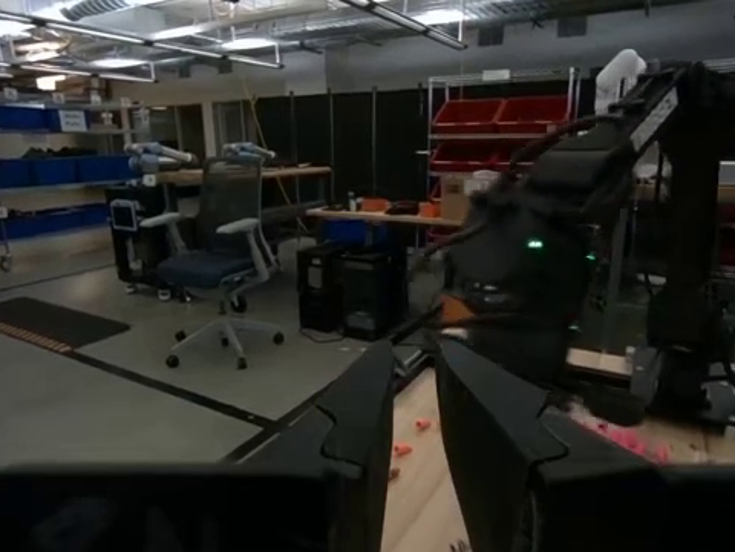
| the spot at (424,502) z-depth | 50.5cm. |
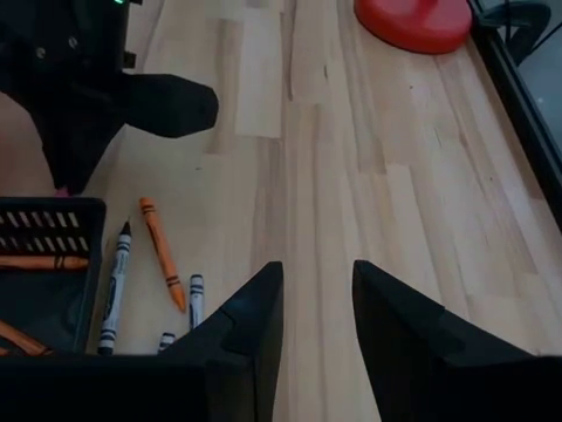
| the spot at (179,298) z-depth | 25.0cm. |
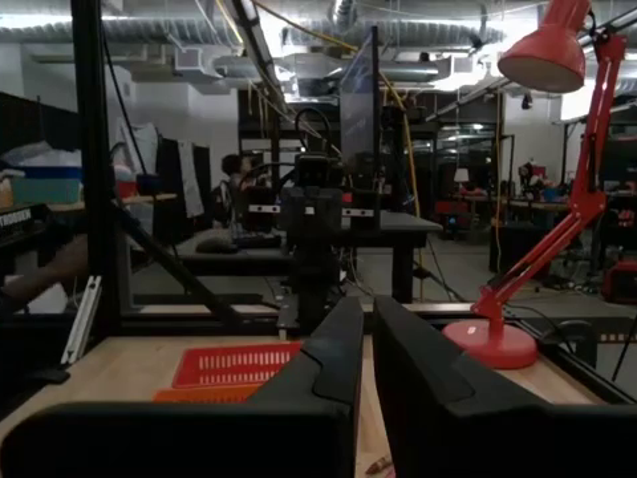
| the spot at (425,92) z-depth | 545.3cm. |
